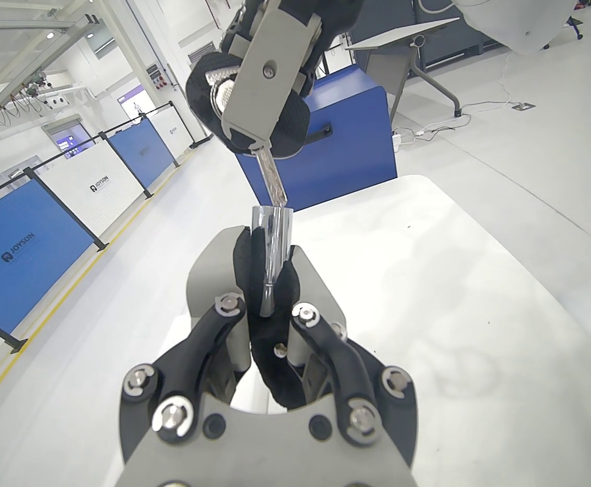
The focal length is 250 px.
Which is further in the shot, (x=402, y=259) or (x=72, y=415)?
(x=72, y=415)

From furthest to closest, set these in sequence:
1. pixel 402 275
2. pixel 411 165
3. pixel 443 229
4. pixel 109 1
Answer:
pixel 109 1, pixel 411 165, pixel 443 229, pixel 402 275

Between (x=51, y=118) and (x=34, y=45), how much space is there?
4.475 ft

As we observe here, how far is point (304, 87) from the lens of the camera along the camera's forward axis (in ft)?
0.433

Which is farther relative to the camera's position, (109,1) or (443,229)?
(109,1)

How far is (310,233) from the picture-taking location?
60.9cm

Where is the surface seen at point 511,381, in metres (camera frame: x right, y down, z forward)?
(0.227, 0.144, 0.261)

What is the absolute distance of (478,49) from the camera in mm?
3382

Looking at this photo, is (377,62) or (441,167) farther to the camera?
(377,62)

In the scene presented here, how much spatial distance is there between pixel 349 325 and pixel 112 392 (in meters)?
1.479

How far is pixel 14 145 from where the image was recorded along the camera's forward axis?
3.847 m

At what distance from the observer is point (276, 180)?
0.123 metres

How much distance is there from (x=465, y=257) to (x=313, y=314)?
40.9 centimetres

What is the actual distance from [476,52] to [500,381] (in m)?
4.711

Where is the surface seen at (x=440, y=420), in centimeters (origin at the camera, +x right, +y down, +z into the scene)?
(15.0, 18.2, 25.4)

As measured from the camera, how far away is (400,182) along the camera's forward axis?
63.7 centimetres

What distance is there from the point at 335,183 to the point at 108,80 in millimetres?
6962

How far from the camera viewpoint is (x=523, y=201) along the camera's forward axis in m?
1.275

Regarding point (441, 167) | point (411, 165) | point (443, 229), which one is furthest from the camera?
point (411, 165)

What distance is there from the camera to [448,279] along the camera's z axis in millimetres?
388

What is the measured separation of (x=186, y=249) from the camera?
6.885 feet

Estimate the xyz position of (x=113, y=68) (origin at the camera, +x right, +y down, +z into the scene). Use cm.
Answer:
(-392.6, -381.7, 490.3)

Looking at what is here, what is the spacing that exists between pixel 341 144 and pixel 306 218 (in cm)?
20.8
